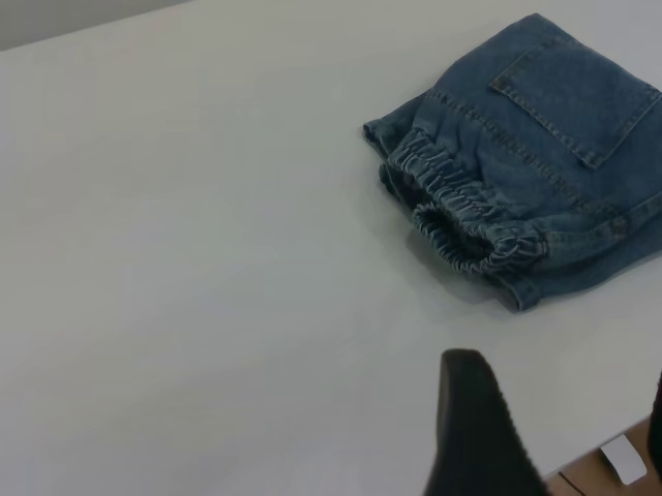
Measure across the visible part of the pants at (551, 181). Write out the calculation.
Real span ≈ 24.2 cm
Endpoints: (465, 56), (615, 274)
Apparent span = √((615 − 465)² + (274 − 56)²) = 265 px
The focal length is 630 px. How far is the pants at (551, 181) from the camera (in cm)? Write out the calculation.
Distance = focal length × real span / apparent span = 630 × 24.2 / 265 = 57.5 cm
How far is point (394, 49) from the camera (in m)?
0.67
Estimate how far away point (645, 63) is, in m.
0.68
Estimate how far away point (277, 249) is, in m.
0.53
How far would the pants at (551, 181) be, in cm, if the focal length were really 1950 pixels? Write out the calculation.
Distance = focal length × real span / apparent span = 1950 × 24.2 / 265 = 178.1 cm
